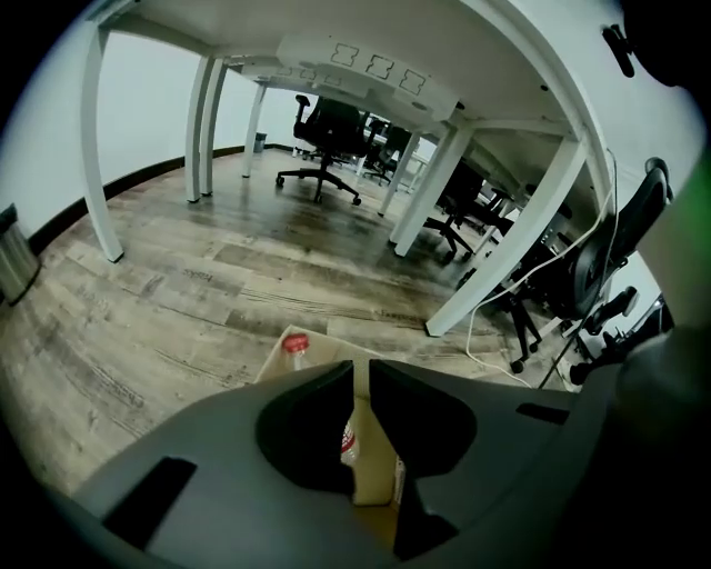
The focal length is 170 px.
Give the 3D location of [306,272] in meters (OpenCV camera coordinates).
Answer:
(-0.175, -0.033, 0.555)

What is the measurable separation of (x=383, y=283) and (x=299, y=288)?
331mm

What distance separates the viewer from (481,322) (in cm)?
72.1

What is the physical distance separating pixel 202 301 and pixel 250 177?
1.195 metres

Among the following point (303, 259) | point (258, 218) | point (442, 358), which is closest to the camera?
point (442, 358)

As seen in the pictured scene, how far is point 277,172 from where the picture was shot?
131.4 cm

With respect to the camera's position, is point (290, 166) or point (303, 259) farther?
point (290, 166)

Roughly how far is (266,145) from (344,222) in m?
2.888

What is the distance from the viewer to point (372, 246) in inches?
34.17

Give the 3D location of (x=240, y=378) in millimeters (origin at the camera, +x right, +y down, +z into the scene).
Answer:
(-236, 194, 271)

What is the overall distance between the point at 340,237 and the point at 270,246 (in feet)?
1.144

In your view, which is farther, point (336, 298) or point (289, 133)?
point (289, 133)

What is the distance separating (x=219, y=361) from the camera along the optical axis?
0.272m

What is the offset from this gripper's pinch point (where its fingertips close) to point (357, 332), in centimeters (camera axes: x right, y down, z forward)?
(-1.0, 8.8, 34.8)

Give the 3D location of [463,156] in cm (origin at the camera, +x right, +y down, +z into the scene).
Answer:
(60.3, -72.1, 72.6)

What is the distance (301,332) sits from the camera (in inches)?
9.53

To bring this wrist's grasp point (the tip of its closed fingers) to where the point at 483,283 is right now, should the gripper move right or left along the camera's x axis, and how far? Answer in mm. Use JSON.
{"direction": "right", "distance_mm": 320}

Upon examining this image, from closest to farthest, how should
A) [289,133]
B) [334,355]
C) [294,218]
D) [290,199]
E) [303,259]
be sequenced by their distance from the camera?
[334,355], [303,259], [294,218], [290,199], [289,133]

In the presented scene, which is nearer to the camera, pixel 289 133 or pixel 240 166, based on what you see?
pixel 240 166

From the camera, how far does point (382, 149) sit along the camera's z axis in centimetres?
227.2

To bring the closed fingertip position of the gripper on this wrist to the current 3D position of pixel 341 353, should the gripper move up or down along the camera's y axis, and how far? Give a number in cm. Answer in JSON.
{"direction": "down", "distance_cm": 6.2}

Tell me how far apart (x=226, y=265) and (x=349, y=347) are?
0.468 m

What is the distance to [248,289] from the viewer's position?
16.63 inches

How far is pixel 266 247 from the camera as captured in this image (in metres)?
0.568

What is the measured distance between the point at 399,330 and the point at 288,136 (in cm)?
376.9

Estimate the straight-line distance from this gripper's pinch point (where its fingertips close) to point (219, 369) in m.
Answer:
0.350

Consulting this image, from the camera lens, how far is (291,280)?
0.505 meters
